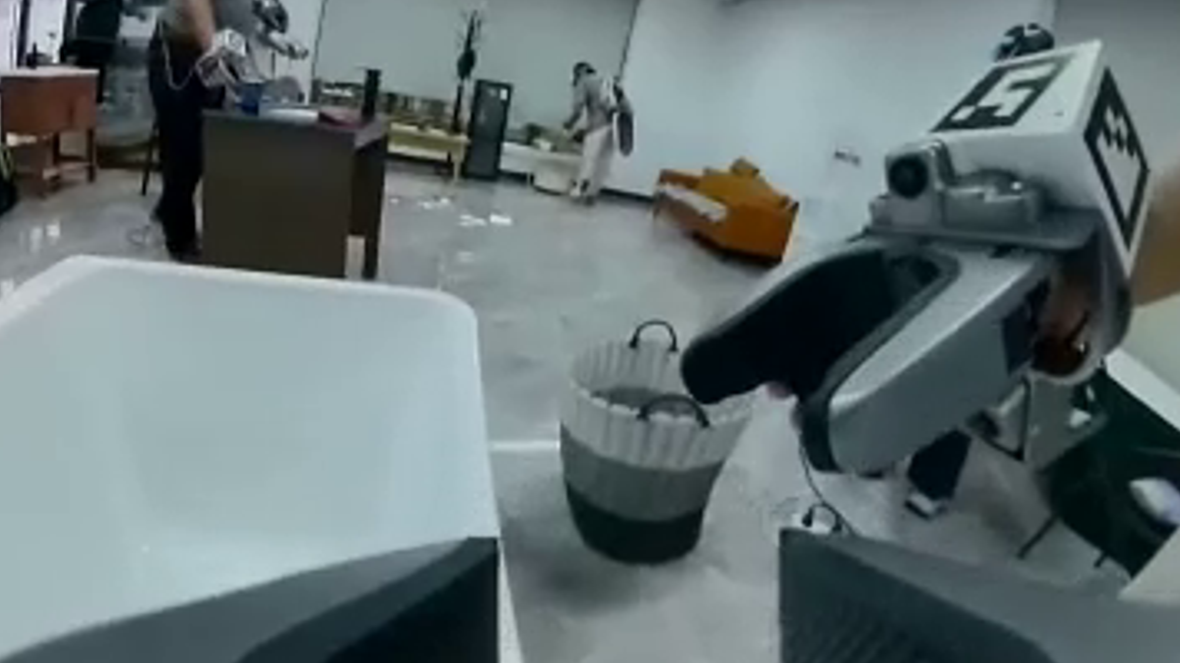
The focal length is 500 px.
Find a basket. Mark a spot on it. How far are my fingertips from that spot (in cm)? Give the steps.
Where the fingertips would meet: at (673, 527), depth ≈ 11.0 cm
Basket: at (644, 459), depth ≈ 99.6 cm
Ahead = object depth - fingertip depth = 99.6 - 11.0 = 88.6 cm
Right of the fingertips ≈ 0.3 cm
Down from the fingertips ≈ 27.9 cm
Distance = √(ahead² + right² + down²) = √(88.6² + 0.3² + 27.9²) = 92.9 cm
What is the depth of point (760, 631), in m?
0.99
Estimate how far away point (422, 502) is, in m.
0.76
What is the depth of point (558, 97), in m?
5.16
